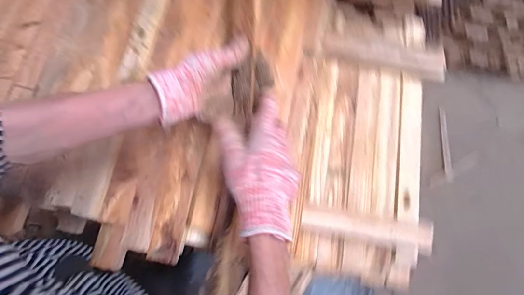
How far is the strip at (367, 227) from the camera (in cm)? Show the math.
Edges: (301, 217), (433, 240)
Real size ~ 22.0 cm
Size in pixels = sqrt((433 - 301)**2 + (240 - 217)**2) = 134 px
Focal length ~ 310 px
Depth = focal length * real size / size in pixels = 310 * 22.0 / 134 = 50.9 cm
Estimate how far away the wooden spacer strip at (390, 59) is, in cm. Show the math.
Edges: (322, 50), (446, 66)
Real size ~ 24.3 cm
Size in pixels = sqrt((446 - 322)**2 + (66 - 50)**2) = 125 px
Depth = focal length * real size / size in pixels = 310 * 24.3 / 125 = 60.3 cm
